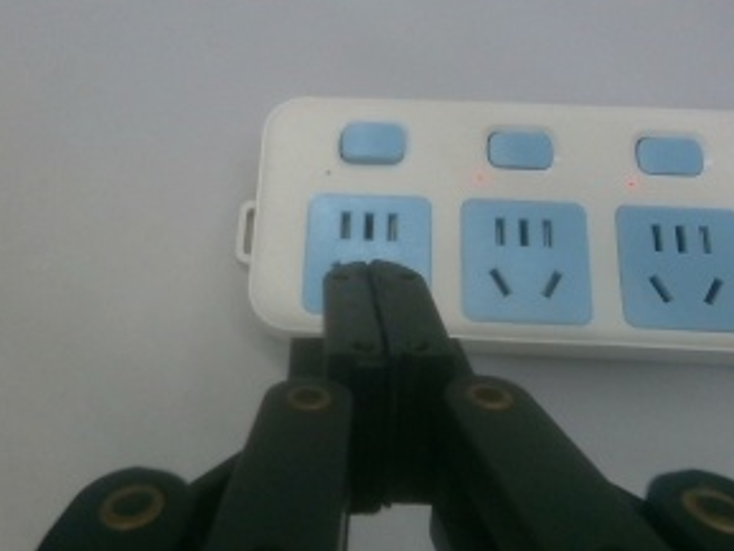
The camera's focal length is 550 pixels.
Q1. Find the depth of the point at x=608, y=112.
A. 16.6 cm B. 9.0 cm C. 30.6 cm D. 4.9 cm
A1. A

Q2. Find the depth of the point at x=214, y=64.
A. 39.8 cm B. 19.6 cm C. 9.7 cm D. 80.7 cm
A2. B

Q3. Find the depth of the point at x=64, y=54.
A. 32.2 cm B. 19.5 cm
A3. B

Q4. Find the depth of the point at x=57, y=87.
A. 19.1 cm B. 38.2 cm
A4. A

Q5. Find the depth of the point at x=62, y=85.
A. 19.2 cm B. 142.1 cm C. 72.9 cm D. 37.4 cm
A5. A

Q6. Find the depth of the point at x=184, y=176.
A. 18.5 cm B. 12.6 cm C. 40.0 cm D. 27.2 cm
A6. A

